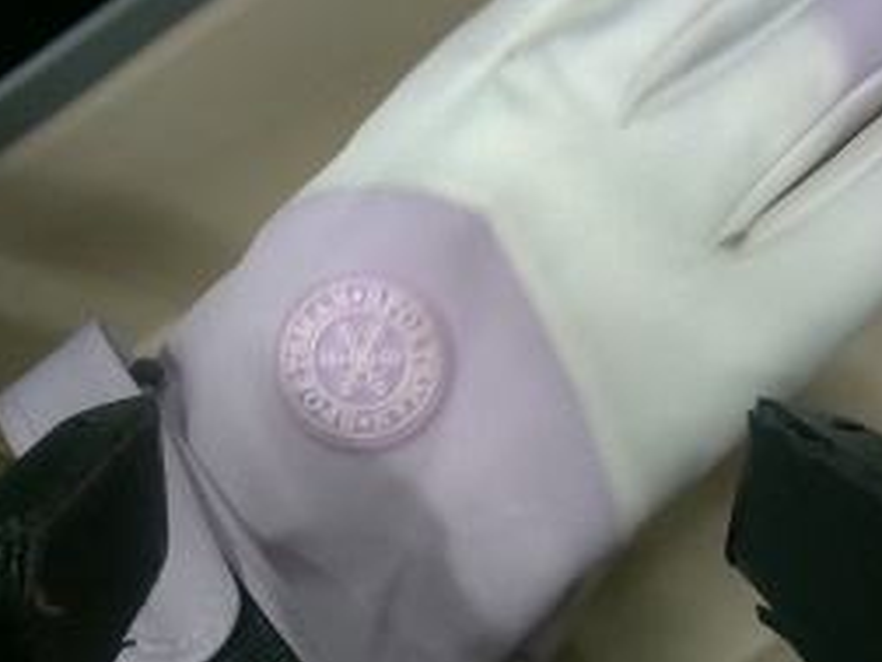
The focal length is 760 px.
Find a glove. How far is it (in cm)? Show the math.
Position in the image: (635, 201)
Edge pixels: (291, 200), (636, 524)
Size in pixels = √((636 − 291)² + (524 − 200)²) = 473 px
True size ≈ 8.7 cm
Depth = focal length × true size / size in pixels = 760 × 8.7 / 473 = 14.0 cm
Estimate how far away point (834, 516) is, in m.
0.079
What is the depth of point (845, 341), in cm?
12.5
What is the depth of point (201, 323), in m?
0.148
